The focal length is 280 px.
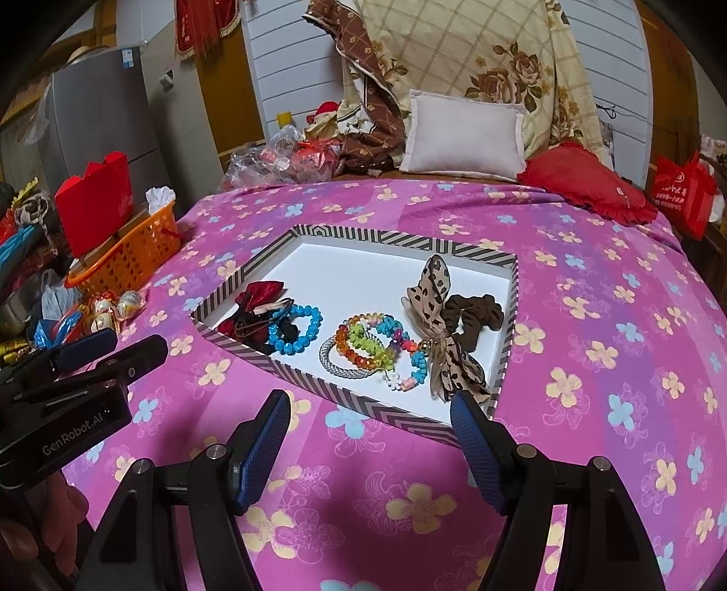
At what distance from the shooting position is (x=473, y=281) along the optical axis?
316mm

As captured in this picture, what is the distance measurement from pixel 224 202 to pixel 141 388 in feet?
2.124

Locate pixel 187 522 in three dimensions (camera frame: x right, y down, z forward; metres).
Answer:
(-0.148, 0.166, 0.153)

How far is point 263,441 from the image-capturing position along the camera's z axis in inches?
3.33

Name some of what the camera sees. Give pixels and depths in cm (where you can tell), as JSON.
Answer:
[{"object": "silver mesh bangle", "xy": [336, 361]}, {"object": "leopard-print bow", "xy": [439, 327], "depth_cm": 24.4}, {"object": "brown scrunchie", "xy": [477, 315], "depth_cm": 24.2}, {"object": "red bow", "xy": [254, 305], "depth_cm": 31.5}, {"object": "blue beaded bracelet", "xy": [301, 329]}]

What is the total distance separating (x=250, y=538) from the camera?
148mm

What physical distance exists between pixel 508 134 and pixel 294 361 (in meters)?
0.944

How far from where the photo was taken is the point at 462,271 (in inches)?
13.00

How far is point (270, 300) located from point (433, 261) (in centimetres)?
20.0

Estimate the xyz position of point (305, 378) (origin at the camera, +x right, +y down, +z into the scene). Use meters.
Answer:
(-0.048, 0.044, 0.216)

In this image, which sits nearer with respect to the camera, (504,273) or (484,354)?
(484,354)

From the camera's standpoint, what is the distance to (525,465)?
0.066 metres

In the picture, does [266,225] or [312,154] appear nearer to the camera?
[266,225]

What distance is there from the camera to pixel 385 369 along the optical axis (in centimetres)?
24.1

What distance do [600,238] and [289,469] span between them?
601mm

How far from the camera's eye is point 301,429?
0.215 metres

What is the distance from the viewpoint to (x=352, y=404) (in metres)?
0.210

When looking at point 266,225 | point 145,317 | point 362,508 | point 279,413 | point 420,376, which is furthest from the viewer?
point 266,225
